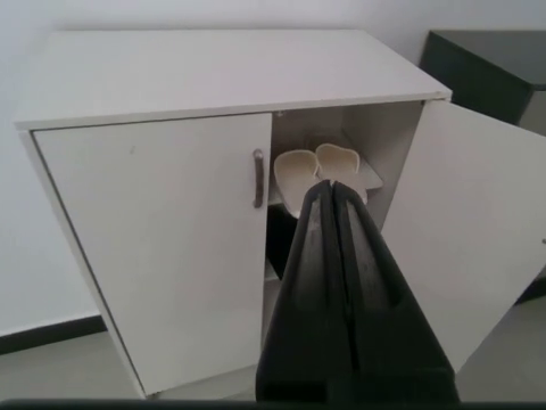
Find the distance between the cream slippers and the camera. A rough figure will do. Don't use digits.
Fifty-three centimetres
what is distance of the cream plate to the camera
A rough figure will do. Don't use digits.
Cream plate not found
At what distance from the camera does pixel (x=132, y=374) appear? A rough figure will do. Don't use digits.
Fifty-seven centimetres
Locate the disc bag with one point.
Not in this picture
